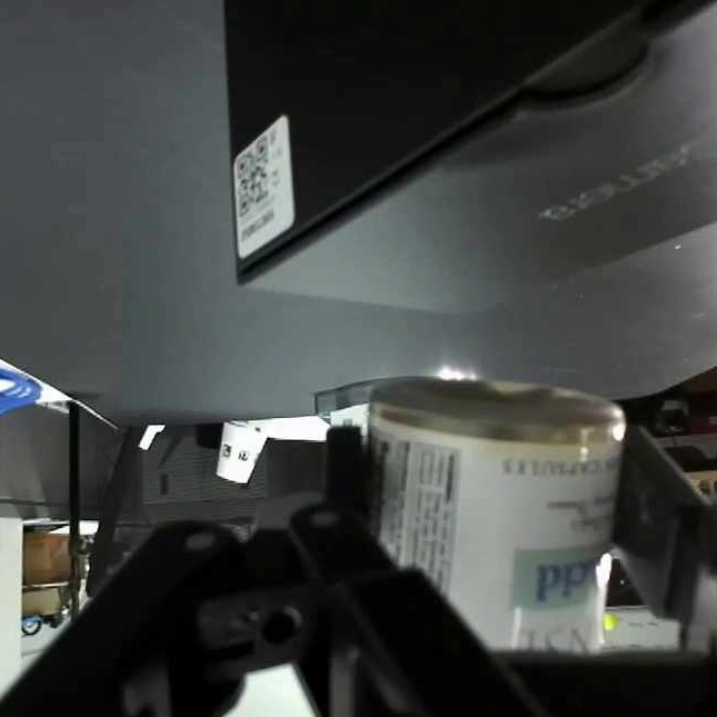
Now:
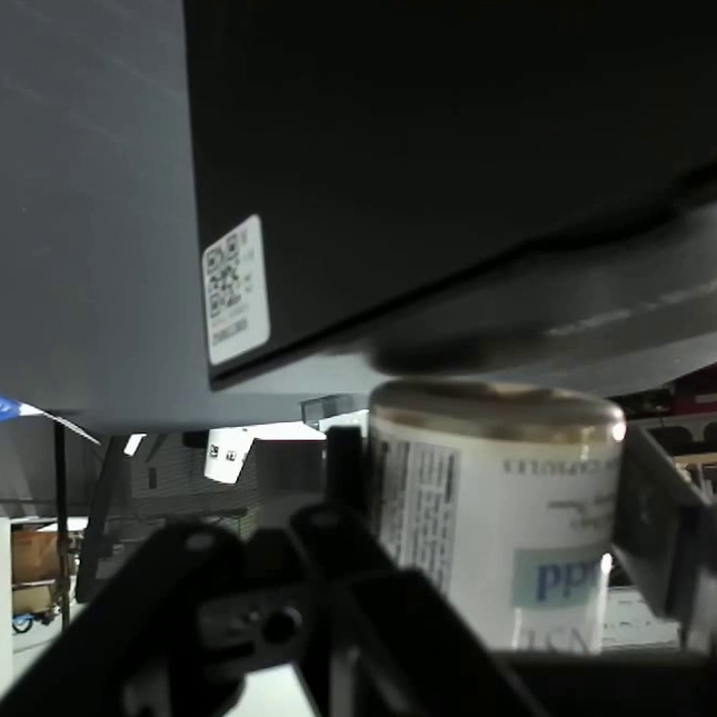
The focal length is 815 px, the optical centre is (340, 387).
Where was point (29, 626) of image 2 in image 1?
[38, 628]
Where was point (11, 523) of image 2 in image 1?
[24, 524]
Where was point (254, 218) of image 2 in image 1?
[282, 118]
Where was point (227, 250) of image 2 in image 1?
[256, 153]
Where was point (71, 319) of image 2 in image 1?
[97, 287]
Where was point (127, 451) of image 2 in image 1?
[140, 446]
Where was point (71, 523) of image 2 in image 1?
[83, 526]
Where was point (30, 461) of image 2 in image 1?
[44, 463]
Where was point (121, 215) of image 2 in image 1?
[152, 171]
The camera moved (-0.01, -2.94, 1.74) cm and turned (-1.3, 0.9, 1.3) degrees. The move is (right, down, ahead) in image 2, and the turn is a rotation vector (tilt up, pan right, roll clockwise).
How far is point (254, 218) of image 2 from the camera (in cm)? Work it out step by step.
Match in image 1: (282, 118)
Lens distortion: small
Corrected for the turn = (282, 118) rotated by (1.3, -0.9, -1.3) degrees = (262, 99)
Parallax in y = 99 - 218 = -119 px
Pixels from centre = 99 - 387 = -288 px
Depth = (focal length * move down - pixels from centre * move ahead) / parallax = (815 * (-2.94) - (-288) * 1.74) / (-119) = (-2396.1 - (-501.12)) / (-119) = -1894.98 / (-119) = 15.9 cm
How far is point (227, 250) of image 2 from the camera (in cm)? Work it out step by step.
Match in image 1: (256, 153)
Lens distortion: small
Corrected for the turn = (256, 153) rotated by (1.3, -0.9, -1.3) degrees = (237, 135)
Parallax in y = 135 - 250 = -115 px
Pixels from centre = 135 - 387 = -252 px
Depth = (focal length * move down - pixels from centre * move ahead) / parallax = (815 * (-2.94) - (-252) * 1.74) / (-115) = (-2396.1 - (-438.48)) / (-115) = -1957.62 / (-115) = 17.0 cm
